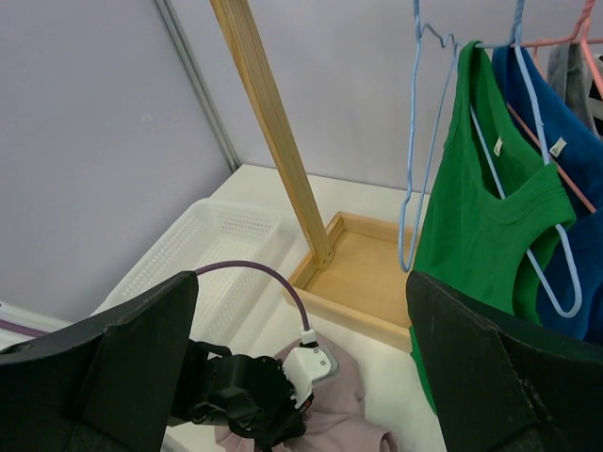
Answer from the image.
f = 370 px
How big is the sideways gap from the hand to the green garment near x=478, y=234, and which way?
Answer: right by 212 millimeters
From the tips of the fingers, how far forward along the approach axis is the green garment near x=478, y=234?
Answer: about 201 millimeters
